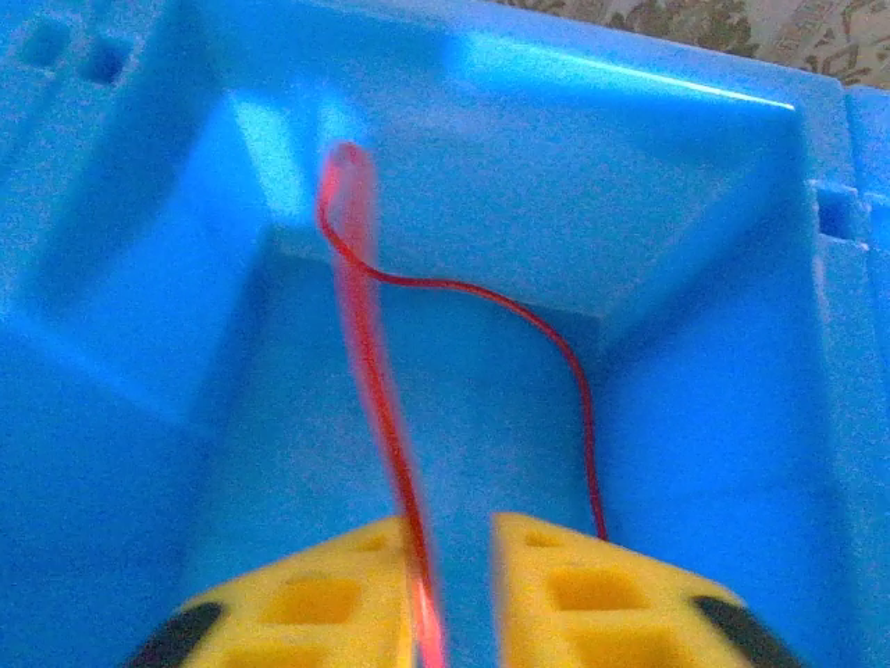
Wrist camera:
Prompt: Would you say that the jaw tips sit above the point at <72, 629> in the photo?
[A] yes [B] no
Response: A

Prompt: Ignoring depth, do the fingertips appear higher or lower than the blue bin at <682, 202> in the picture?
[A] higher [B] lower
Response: B

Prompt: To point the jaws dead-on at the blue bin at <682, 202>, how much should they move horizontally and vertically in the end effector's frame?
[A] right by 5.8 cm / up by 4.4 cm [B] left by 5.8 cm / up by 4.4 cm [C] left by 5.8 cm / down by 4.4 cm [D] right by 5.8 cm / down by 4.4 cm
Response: A

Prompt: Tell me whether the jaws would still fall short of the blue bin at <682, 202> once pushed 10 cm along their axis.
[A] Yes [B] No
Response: B

